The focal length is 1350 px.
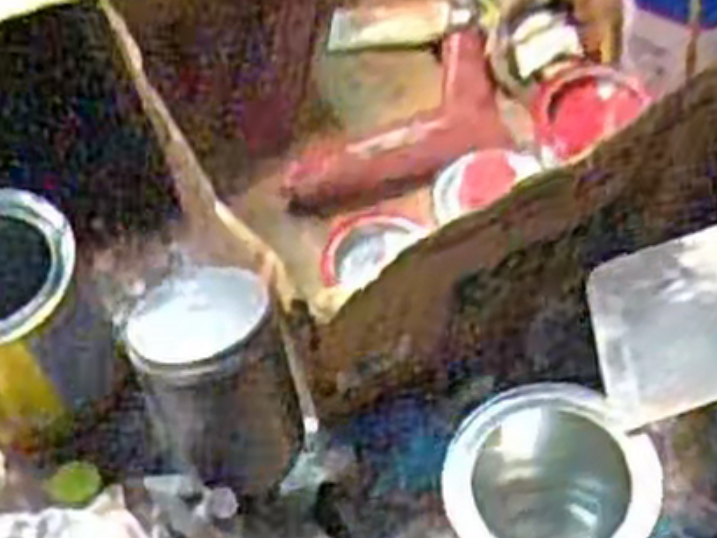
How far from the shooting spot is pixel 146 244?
912 millimetres

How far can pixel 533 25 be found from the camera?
93.7cm

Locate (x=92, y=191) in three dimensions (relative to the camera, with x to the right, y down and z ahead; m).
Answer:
(-0.179, -0.052, 0.912)

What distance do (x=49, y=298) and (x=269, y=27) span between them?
33.6 centimetres

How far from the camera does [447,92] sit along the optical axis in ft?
3.156

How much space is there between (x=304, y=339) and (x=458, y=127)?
245 millimetres

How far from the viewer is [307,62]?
1.006m

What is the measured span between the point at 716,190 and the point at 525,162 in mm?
112

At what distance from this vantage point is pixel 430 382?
2.654ft

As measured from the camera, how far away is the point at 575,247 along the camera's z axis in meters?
0.790

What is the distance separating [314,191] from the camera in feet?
2.931

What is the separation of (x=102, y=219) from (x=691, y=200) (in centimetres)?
38.7

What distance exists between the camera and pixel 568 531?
30.23 inches

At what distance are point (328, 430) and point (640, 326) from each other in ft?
0.697

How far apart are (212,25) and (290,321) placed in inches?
13.97

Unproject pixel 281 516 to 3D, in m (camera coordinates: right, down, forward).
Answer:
(-0.045, 0.143, 0.784)

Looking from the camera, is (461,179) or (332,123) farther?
(332,123)

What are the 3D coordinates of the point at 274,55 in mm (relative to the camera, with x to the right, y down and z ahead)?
(-63, -159, 1011)

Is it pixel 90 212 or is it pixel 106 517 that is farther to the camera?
pixel 90 212

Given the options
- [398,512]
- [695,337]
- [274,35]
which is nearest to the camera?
[695,337]

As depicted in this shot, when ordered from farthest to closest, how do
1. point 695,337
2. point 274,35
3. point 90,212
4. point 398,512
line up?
1. point 274,35
2. point 90,212
3. point 398,512
4. point 695,337

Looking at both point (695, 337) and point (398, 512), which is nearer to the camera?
point (695, 337)

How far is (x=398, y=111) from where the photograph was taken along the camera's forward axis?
0.964m
